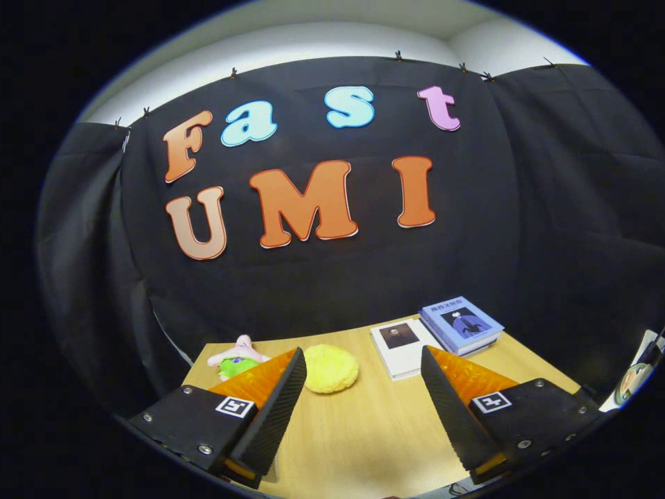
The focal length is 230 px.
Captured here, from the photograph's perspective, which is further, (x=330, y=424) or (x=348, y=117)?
(x=348, y=117)

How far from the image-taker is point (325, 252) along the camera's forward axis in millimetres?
819

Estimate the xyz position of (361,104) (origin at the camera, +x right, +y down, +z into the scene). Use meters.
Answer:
(0.085, -0.638, 0.695)

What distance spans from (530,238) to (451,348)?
2.450ft

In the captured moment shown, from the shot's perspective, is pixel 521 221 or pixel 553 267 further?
pixel 521 221

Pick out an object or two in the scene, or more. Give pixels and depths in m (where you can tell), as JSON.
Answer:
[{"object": "yellow cushion", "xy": [330, 368], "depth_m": 0.475}, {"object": "blue book", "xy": [461, 322], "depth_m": 0.541}, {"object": "white book", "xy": [402, 347], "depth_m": 0.585}, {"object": "wooden table", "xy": [362, 429], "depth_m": 0.344}, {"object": "black cloth wall", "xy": [571, 208]}]

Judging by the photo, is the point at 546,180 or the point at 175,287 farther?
the point at 175,287

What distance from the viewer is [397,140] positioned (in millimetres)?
729

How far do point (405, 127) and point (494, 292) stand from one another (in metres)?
0.92

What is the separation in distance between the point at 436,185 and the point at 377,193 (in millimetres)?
240

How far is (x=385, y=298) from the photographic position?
0.86m

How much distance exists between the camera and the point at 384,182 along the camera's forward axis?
76.4 centimetres

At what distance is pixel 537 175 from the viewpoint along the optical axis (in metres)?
0.64

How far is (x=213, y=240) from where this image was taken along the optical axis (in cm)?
81.5

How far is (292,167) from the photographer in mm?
751

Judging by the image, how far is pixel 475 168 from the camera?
2.460 ft

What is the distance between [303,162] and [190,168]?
494 mm

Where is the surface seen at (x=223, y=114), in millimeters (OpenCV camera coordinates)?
(-477, -637, 698)
